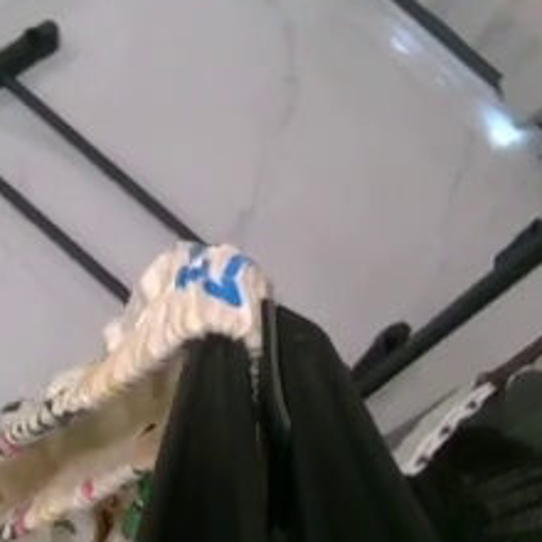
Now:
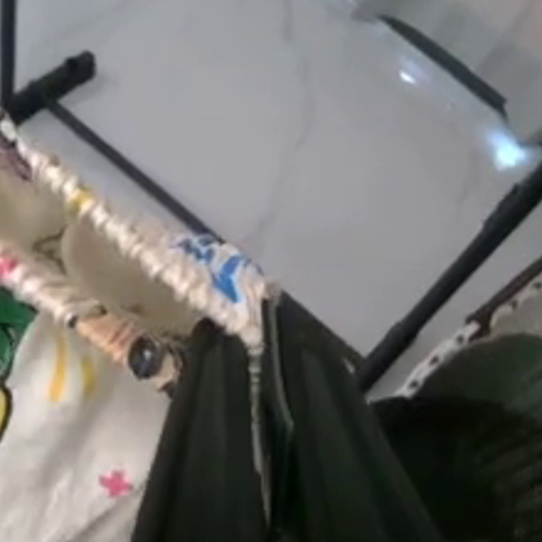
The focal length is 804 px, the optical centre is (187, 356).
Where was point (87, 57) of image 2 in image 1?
[50, 28]
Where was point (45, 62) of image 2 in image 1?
[2, 35]
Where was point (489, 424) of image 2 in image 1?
[484, 449]
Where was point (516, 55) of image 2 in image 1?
[514, 29]
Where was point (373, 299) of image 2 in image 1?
[360, 300]
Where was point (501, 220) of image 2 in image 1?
[519, 261]
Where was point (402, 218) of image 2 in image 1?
[392, 208]
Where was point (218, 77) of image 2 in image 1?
[194, 49]
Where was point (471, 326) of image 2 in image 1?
[486, 388]
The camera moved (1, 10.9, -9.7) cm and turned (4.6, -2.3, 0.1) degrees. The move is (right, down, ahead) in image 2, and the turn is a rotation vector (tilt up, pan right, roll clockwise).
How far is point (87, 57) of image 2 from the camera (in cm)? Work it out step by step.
Match in image 1: (50, 28)
Lens distortion: small
Corrected for the turn = (50, 28) rotated by (-4.6, 2.3, -0.1) degrees = (86, 103)
Parallax in y = 103 - 57 = 46 px
Pixels from centre = 103 - 356 = -253 px
Depth = (focal length · move down - pixels from centre · move ahead) / parallax = (804 · 10.9 - (-253) · (-9.7)) / 46 = (8763.6 - 2454.1) / 46 = 6309.5 / 46 = 137.2 cm
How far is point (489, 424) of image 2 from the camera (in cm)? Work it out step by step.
Match in image 1: (484, 449)
Lens distortion: small
Corrected for the turn = (484, 449) rotated by (-4.6, 2.3, -0.1) degrees = (526, 517)
Parallax in y = 517 - 424 = 93 px
Pixels from centre = 517 - 356 = 161 px
Depth = (focal length · move down - pixels from centre · move ahead) / parallax = (804 · 10.9 - 161 · (-9.7)) / 93 = (8763.6 - (-1561.7)) / 93 = 10325.3 / 93 = 111.0 cm
